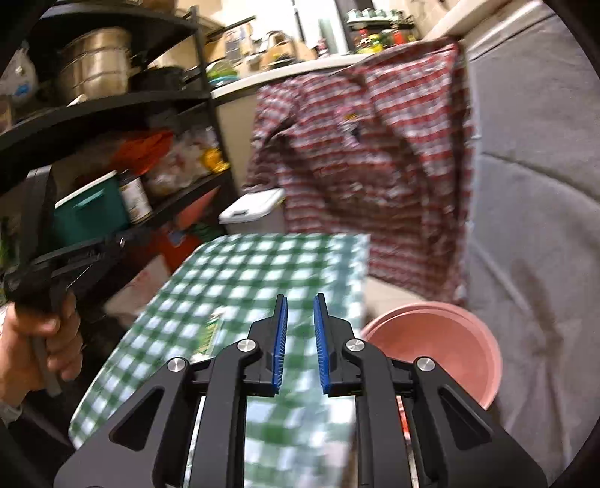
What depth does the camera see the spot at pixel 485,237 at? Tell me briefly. The distance between the lens and the spot at pixel 485,237 is 13.4 inches.
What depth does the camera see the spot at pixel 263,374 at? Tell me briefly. The distance between the lens and the spot at pixel 263,374 is 2.6 inches.
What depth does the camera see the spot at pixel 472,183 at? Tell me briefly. The distance between the lens and the spot at pixel 472,183 is 15.0 inches.
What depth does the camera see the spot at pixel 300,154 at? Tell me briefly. The distance between the lens and the spot at pixel 300,154 is 30.7 inches.
